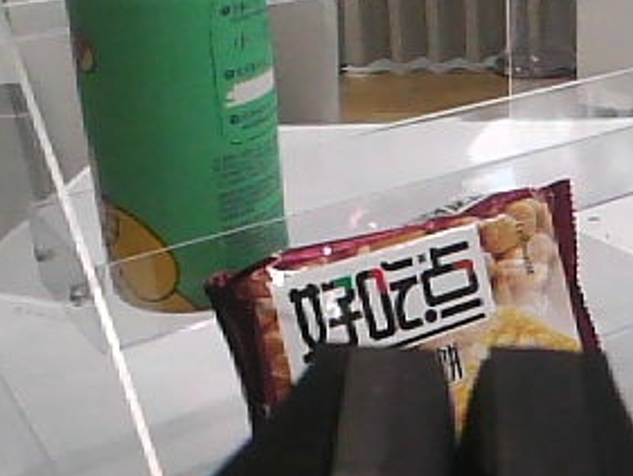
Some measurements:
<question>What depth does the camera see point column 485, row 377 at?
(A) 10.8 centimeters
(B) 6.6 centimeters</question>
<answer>A</answer>
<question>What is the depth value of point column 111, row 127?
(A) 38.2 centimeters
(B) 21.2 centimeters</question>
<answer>A</answer>
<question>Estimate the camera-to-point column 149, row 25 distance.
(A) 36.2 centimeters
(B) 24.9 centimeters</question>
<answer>A</answer>
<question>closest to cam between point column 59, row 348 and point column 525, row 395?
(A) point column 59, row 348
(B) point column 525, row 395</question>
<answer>B</answer>
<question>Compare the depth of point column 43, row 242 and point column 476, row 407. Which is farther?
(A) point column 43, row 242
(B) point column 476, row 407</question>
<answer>A</answer>
